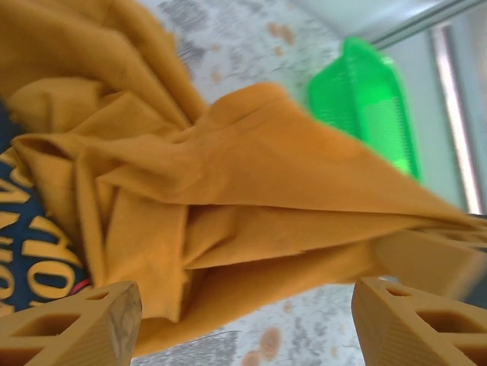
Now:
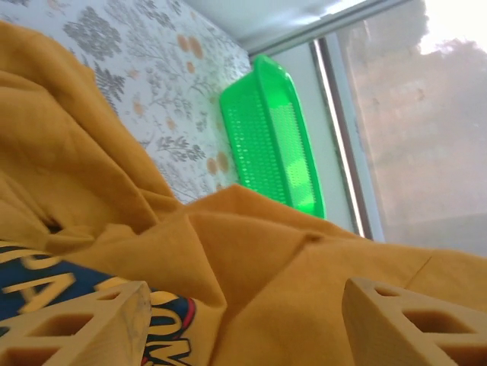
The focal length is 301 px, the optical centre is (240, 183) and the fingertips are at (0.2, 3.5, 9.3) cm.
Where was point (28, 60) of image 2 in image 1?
[117, 13]
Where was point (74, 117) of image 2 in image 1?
[144, 59]
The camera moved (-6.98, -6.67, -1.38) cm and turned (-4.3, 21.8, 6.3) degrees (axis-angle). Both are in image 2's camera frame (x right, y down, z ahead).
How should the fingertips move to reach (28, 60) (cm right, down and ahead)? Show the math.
Same point in image 1: (117, 13)
Lens distortion: small
Corrected for the turn = (117, 13) rotated by (4.3, -21.8, -6.3) degrees = (-95, -51)
Disparity in x = -95 - 28 = -123 px
Pixels from centre = -95 - 240 = -335 px
Depth = (focal length * move right - pixels from centre * move ahead) / disparity = (301 * (-6.98) - (-335) * (-1.38)) / (-123) = (-2100.98 - 462.3) / (-123) = -2563.28 / (-123) = 20.8 cm
Right of the camera ~ -14.9 cm
Down from the camera ~ -8.6 cm
Offset = (right, down, depth) - fingertips = (-14.9, -8.6, 20.8) - (0.2, 3.5, 9.3) = (-15.1, -12.1, 11.5) cm
Between the fingers? no
